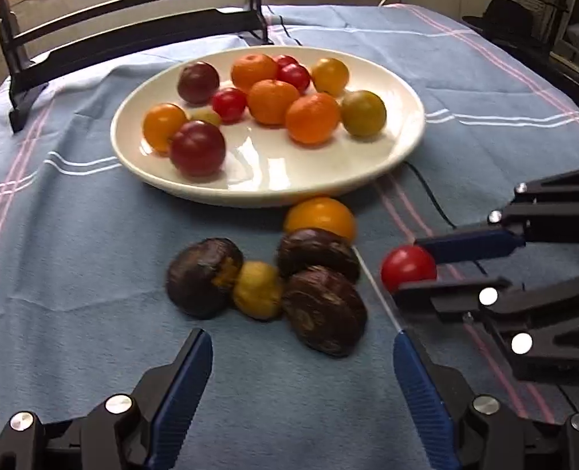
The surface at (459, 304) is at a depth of 13.3 cm.
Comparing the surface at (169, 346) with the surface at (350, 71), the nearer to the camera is the surface at (169, 346).
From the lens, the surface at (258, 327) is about 17.2 cm away.
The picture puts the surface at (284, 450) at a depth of 13.0 cm.
